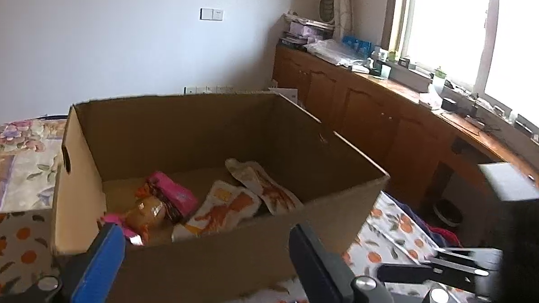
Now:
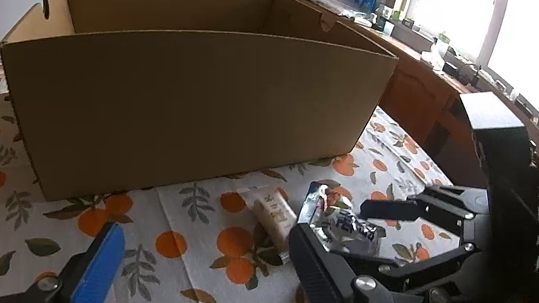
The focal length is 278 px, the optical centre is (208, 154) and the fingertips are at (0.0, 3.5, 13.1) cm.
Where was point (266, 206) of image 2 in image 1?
out of view
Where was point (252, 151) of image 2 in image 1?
[259, 268]
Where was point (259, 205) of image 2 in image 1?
out of view
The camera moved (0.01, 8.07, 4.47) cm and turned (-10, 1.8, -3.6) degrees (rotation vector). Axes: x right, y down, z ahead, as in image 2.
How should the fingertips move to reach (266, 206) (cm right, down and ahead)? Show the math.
Match in image 1: out of view, so can't triangulate
Depth by eye: about 19.5 cm
Right of the camera = (x - centre x) * depth / focal length = (266 - 208) * 19.5 / 278 = 4.1 cm
Down from the camera = (y - centre y) * depth / focal length = (206 - 154) * 19.5 / 278 = 3.6 cm
Offset = (right, down, depth) - fingertips = (4.1, 3.6, 19.5) - (0.0, 3.5, 13.1) = (4.1, 0.1, 6.4) cm
Between the fingers? no
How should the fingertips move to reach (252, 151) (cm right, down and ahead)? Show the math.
Match in image 1: (259, 268)
Lens distortion: too large to triangulate
Depth by eye: about 21.8 cm
Right of the camera = (x - centre x) * depth / focal length = (252 - 208) * 21.8 / 278 = 3.5 cm
Down from the camera = (y - centre y) * depth / focal length = (151 - 154) * 21.8 / 278 = -0.2 cm
Offset = (right, down, depth) - fingertips = (3.5, -0.2, 21.8) - (0.0, 3.5, 13.1) = (3.5, -3.7, 8.7) cm
Between the fingers? no
